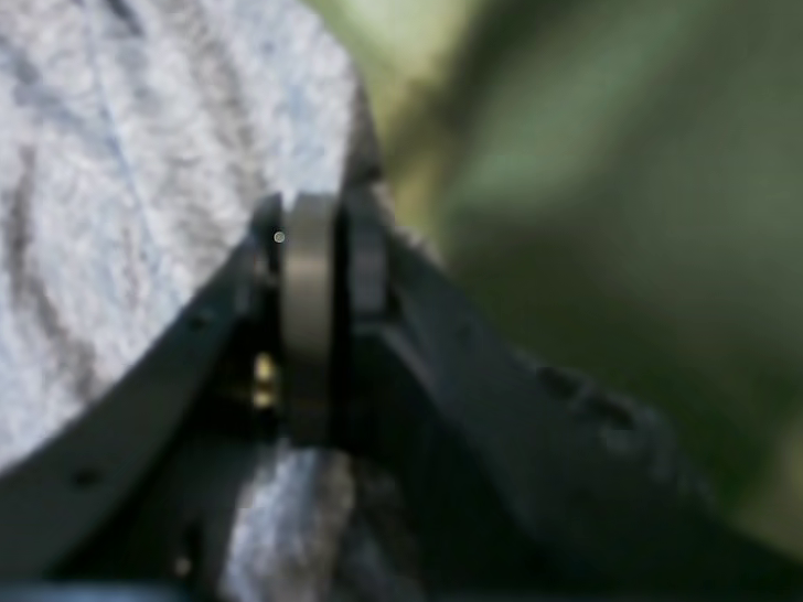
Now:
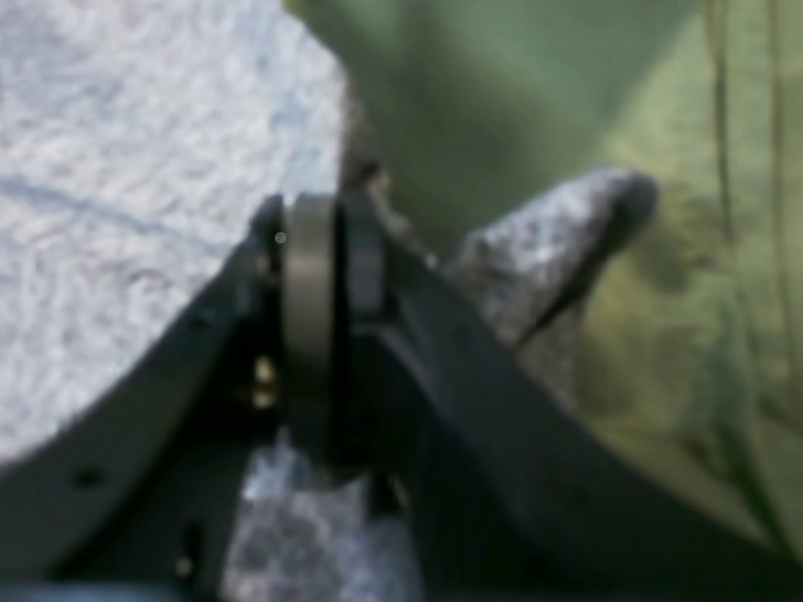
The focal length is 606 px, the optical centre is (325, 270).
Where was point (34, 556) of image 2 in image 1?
on the gripper
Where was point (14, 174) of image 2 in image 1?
hidden
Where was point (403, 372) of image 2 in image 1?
on the gripper
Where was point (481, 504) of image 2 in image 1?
on the gripper
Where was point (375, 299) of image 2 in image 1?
on the gripper
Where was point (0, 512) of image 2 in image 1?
on the gripper
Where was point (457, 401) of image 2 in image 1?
on the gripper
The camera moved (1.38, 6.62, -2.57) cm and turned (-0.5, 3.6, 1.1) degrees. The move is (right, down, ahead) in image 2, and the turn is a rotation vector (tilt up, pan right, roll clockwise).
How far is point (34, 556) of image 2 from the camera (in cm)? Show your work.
In image 1: it moves with the camera, so can't triangulate
Depth ≈ 4.8 cm
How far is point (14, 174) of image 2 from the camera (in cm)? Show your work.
In image 1: hidden, so can't triangulate
Depth ≈ 15.4 cm
